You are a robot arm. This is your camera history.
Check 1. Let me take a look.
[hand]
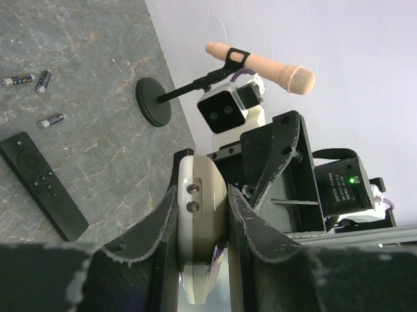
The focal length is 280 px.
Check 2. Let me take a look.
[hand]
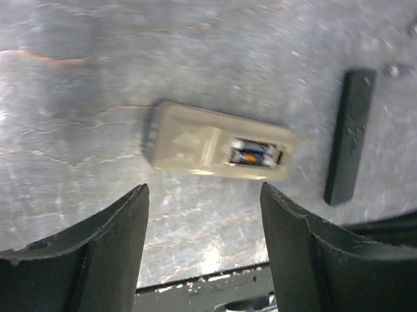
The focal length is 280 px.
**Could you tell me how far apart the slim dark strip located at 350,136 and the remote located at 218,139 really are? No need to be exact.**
165 mm

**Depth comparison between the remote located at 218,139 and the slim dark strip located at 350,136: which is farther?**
the slim dark strip

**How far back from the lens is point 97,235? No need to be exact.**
84 mm

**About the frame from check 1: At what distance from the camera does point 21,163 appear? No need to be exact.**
324 mm

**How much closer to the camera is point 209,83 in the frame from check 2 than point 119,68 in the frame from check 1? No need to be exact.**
352 mm

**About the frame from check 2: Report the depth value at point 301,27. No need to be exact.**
235 mm

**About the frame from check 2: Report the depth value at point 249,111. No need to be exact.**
238 mm

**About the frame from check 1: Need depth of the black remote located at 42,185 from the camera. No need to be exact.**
342 mm

